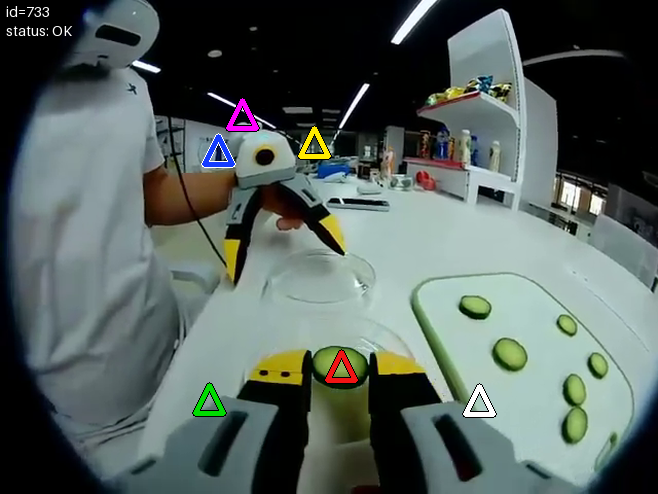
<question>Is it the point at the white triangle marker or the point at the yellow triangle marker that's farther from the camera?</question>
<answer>the point at the yellow triangle marker</answer>
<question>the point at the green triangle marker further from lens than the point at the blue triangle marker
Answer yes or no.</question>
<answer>no</answer>
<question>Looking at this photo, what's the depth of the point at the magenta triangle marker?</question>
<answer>4.649 meters</answer>
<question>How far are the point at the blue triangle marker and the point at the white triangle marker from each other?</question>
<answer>6.569 meters</answer>
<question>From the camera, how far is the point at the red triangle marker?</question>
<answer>0.094 meters</answer>
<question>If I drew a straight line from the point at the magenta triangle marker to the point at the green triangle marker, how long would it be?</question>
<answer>6.422 meters</answer>
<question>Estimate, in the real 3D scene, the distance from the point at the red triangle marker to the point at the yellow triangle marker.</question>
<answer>6.353 meters</answer>
